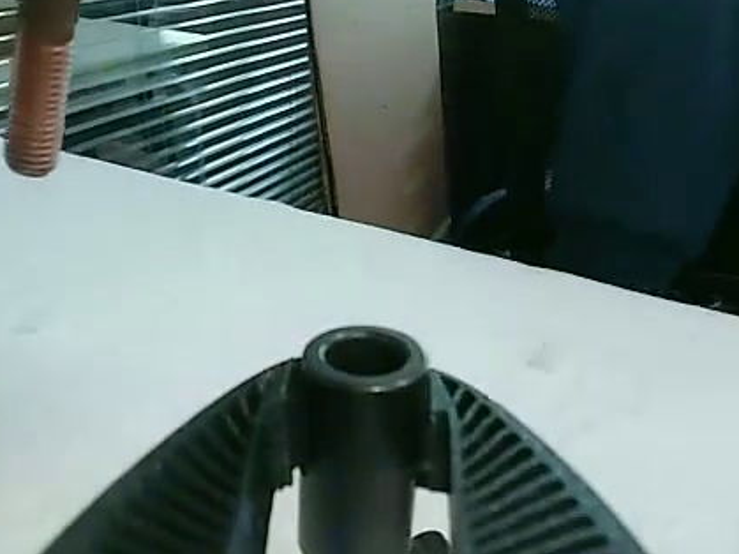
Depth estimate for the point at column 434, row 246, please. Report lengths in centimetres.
48.1 cm

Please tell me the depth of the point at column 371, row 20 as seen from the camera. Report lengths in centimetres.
144.9 cm

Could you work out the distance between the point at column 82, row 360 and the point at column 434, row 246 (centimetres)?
21.1 cm

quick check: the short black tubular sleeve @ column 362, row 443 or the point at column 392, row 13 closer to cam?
the short black tubular sleeve @ column 362, row 443

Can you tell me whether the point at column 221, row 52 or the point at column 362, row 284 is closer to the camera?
the point at column 362, row 284

